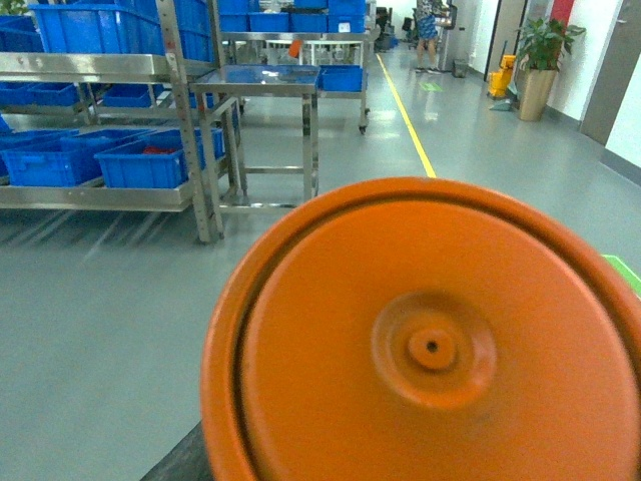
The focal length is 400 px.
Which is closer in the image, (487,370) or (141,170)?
(487,370)

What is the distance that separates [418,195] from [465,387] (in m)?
0.039

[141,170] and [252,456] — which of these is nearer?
[252,456]

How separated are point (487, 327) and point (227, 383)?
52 mm

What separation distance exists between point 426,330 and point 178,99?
1858 millimetres

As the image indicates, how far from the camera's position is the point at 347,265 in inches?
3.37

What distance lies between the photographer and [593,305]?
0.253 ft

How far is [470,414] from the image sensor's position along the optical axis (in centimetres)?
7.4

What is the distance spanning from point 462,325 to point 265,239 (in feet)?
0.144

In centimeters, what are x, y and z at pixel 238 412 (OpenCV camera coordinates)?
(-1.7, 3.1, 7.5)

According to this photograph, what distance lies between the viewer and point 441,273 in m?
0.084

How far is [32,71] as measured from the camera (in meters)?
1.535

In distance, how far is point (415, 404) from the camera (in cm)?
7.7

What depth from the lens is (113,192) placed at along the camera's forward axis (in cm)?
180.9

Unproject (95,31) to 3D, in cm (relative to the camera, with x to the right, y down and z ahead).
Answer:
(-85.7, -81.2, 147.8)

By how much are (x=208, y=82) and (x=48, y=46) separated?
1.930ft

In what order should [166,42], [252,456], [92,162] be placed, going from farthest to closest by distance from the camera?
[92,162] > [166,42] > [252,456]

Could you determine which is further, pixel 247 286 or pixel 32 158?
pixel 32 158

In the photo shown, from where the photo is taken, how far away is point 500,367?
0.253 feet

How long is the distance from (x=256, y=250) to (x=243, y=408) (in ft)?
0.102

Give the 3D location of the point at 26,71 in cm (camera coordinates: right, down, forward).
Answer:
(-115.4, -68.8, 153.6)

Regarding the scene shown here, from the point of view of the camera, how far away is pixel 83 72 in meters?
1.528

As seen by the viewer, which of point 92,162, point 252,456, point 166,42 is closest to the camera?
point 252,456
